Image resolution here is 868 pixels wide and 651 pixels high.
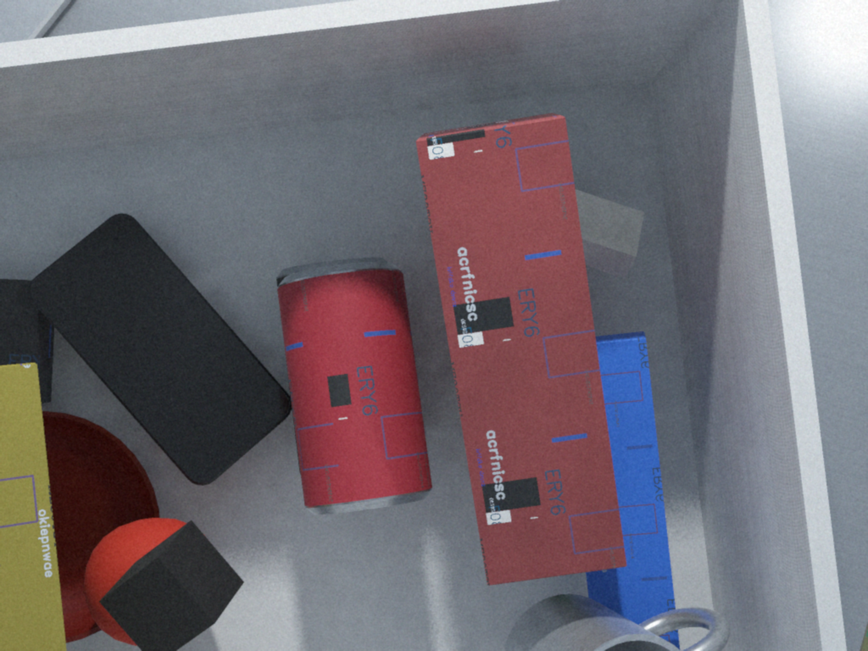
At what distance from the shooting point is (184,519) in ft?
2.390

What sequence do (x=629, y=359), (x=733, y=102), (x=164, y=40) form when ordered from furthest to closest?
(x=629, y=359)
(x=733, y=102)
(x=164, y=40)

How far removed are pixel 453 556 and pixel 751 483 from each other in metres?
0.204

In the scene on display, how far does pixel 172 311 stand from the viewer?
700 millimetres

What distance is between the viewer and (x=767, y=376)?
21.47 inches

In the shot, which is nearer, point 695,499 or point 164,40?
point 164,40

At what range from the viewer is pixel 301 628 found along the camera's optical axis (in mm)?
728

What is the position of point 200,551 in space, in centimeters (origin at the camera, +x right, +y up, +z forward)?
(-11.7, -11.4, 60.7)

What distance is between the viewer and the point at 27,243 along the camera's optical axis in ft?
2.391

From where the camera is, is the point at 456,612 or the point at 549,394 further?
the point at 456,612

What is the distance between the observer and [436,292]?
0.729m

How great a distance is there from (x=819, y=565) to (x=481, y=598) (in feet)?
0.863

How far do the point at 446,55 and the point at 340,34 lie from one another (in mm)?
81

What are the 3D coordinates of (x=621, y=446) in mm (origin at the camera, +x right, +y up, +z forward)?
(99, -64, 636)

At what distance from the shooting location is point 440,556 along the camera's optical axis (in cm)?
72.8

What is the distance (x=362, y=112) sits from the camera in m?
0.713

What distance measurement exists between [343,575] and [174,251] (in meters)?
0.221
